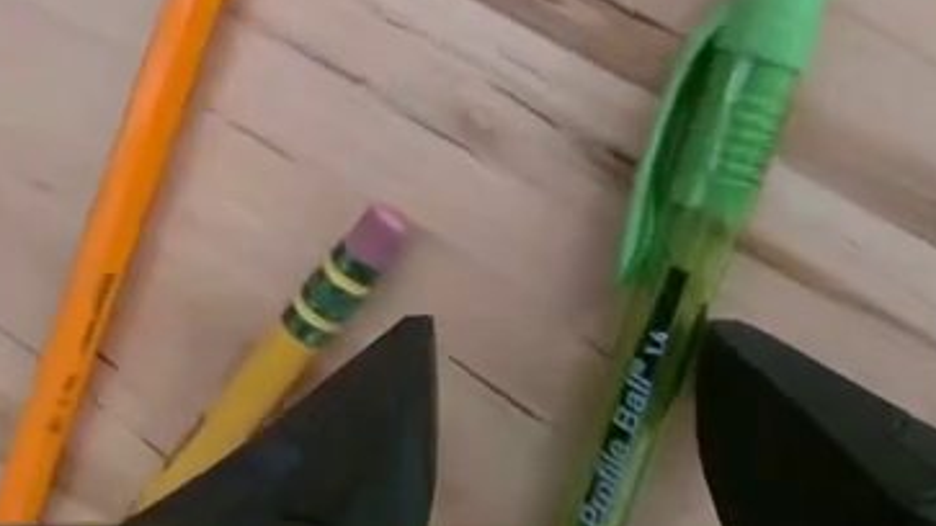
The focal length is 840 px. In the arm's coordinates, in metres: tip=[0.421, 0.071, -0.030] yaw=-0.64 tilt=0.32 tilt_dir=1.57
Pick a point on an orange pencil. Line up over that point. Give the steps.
Orange pencil: at (163, 101)
Where the gripper would land: (566, 342)
Error right in the image ≈ -0.043 m
Error up in the image ≈ 0.031 m
Image right, in the arm's axes = (cos(yaw), sin(yaw)) = (cos(-0.64), sin(-0.64)) = (0.802, -0.597)
Image up, in the arm's axes = (-sin(yaw), cos(yaw)) = (0.597, 0.802)
Move = error right · image right + error up · image up = -0.043 · (0.802, -0.597) + 0.031 · (0.597, 0.802) = (-0.016, 0.051) m
Goal = tip + move = (0.421, 0.071) + (-0.016, 0.051) = (0.405, 0.122) m
Length of the move = √((-0.016)² + 0.051²) = 0.053 m
Lined up before moving (within 0.02 m)? 0.053 ≥ 0.02, so no
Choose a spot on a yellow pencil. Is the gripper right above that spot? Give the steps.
Yellow pencil: at (292, 344)
Where the gripper would land: (566, 342)
Error right in the image ≈ -0.028 m
Error up in the image ≈ 0.004 m
Image right, in the arm's axes = (cos(yaw), sin(yaw)) = (cos(-0.64), sin(-0.64)) = (0.802, -0.597)
Image up, in the arm's axes = (-sin(yaw), cos(yaw)) = (0.597, 0.802)
Move = error right · image right + error up · image up = -0.028 · (0.802, -0.597) + 0.004 · (0.597, 0.802) = (-0.020, 0.020) m
Goal = tip + move = (0.421, 0.071) + (-0.020, 0.020) = (0.401, 0.091) m
Length of the move = √((-0.020)² + 0.020²) = 0.028 m
Lined up (within 0.02 m)? 0.028 ≥ 0.02, so no
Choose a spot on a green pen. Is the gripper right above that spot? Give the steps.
Green pen: at (689, 256)
Where the gripper would land: (566, 342)
Error right in the image ≈ 0.014 m
Error up in the image ≈ 0.014 m
Image right, in the arm's axes = (cos(yaw), sin(yaw)) = (cos(-0.64), sin(-0.64)) = (0.802, -0.597)
Image up, in the arm's axes = (-sin(yaw), cos(yaw)) = (0.597, 0.802)
Move = error right · image right + error up · image up = 0.014 · (0.802, -0.597) + 0.014 · (0.597, 0.802) = (0.020, 0.003) m
Goal = tip + move = (0.421, 0.071) + (0.020, 0.003) = (0.441, 0.074) m
Length of the move = √(0.020² + 0.003²) = 0.02022 m
Lined up (within 0.02 m)? 0.02022 ≥ 0.02, so no
